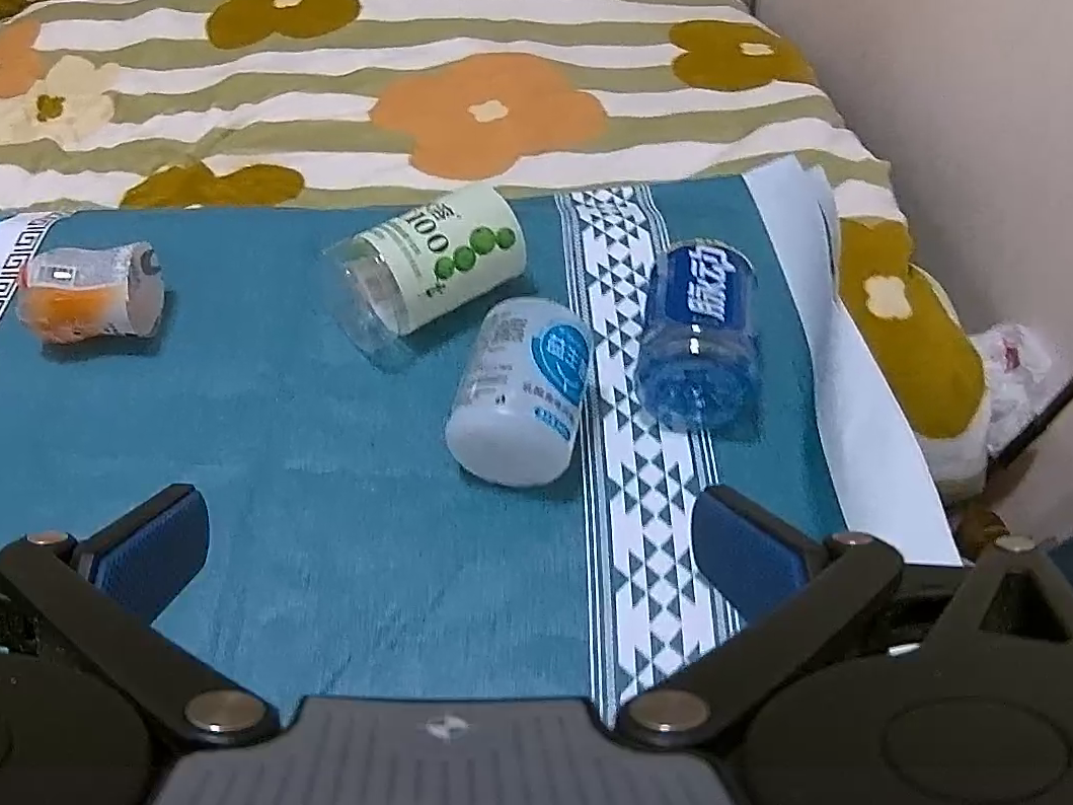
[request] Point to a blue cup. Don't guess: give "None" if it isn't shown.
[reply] [702, 336]
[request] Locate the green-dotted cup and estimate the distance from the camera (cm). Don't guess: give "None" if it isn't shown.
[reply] [436, 270], 41 centimetres
